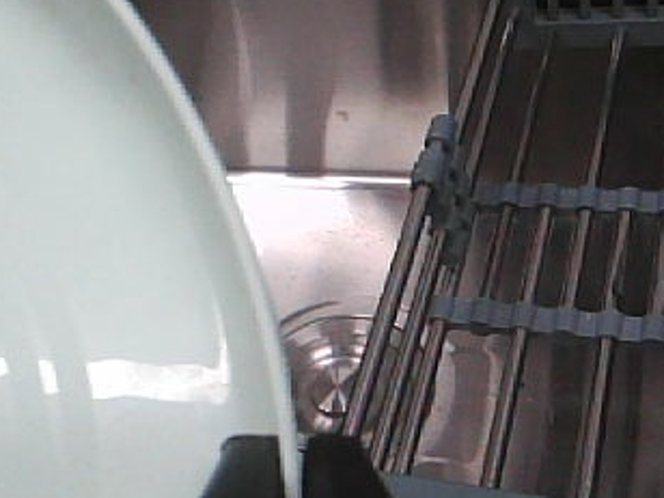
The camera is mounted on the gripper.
1. Can you tell how far the point at 451,231 is from the camera, in centimetres? Leave out the unit.
45.2
2. Guess how far the point at 22,151 is from the lens. Report lengths in centimetres. Leave out the unit.
14.8
3. How far from the camera would you say the point at 177,147 is, in centimetres? Leave out the unit.
13.4
4. Report the depth value at the point at 557,42. Report lengths in centimetres. Leave out the unit.
53.1
5. Out of the point at 104,1 and the point at 496,328, which one is the farther away?
point at 496,328
6. Tell me how far into the scene the point at 662,188 sits, measured from the camera. Report lengths in centimetres. Leave out the unit.
45.3
7. How far do you reckon the point at 557,42 is from the point at 496,328, in centimetres? Leave out the unit.
16.3
8. What's the distance between the point at 104,1 and the point at 177,147, in centimetres? Leave out the unit.
2.0
